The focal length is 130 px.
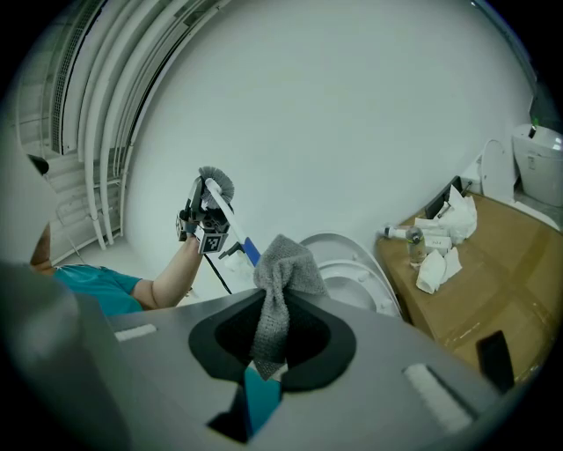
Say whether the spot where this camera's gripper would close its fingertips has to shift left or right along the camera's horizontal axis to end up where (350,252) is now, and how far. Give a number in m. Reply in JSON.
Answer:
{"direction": "right", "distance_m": 0.259}

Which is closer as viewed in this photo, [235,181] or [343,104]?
[343,104]

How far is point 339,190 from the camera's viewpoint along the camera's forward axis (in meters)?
0.594

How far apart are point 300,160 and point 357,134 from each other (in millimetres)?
294

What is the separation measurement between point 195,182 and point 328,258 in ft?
1.603

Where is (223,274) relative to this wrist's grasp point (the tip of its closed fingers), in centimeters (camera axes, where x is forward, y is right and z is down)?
(80.2, -41.8, 33.6)

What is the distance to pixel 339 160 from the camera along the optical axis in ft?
1.801

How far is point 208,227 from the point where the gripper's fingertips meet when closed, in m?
0.269

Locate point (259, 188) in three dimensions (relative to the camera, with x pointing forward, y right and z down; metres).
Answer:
(0.702, -0.109, -0.179)

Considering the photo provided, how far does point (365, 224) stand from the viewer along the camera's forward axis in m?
0.607

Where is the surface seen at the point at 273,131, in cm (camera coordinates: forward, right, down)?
(58.5, -3.5, -44.7)

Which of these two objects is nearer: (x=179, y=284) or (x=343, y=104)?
(x=179, y=284)

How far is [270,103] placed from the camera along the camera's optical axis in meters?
0.533

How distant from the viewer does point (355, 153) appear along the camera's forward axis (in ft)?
1.696

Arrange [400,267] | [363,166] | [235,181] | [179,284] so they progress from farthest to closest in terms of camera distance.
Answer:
[235,181]
[363,166]
[400,267]
[179,284]

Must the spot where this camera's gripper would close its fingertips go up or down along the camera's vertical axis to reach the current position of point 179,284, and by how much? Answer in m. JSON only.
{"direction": "down", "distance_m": 0.122}

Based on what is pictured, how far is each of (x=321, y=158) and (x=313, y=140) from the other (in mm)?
91

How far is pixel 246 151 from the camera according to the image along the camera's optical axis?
0.656 meters

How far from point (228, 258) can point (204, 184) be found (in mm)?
618

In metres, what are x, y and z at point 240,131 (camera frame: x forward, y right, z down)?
(0.622, -0.213, -0.487)

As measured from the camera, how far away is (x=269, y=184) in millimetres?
681

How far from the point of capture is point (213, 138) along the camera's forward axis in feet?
2.202

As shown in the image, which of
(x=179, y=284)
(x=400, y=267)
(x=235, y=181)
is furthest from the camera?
(x=235, y=181)

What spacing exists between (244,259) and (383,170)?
88.9 centimetres

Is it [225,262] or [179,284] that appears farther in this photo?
[225,262]

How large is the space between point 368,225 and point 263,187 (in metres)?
0.579

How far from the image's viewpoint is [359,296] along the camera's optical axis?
16.61 inches
